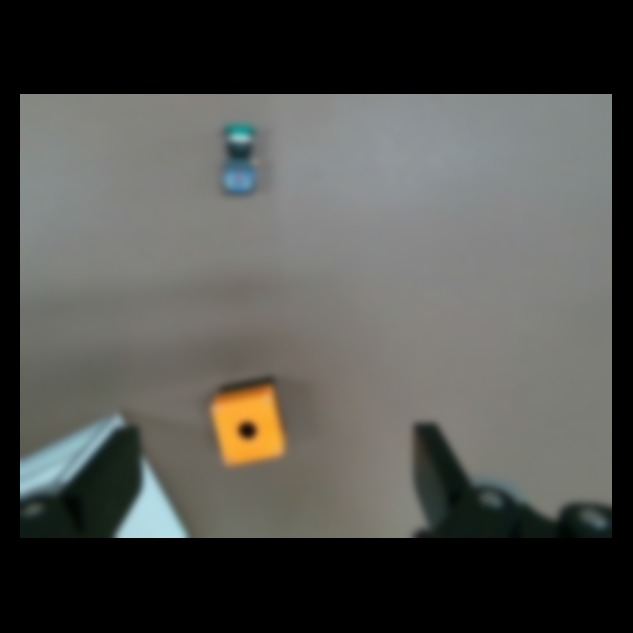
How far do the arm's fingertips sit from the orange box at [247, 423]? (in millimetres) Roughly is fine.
~426 mm
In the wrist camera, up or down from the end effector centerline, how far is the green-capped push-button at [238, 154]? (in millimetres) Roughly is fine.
144 mm up
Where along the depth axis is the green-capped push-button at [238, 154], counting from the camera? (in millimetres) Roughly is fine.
~554 mm
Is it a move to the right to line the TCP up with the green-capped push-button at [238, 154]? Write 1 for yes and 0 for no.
0
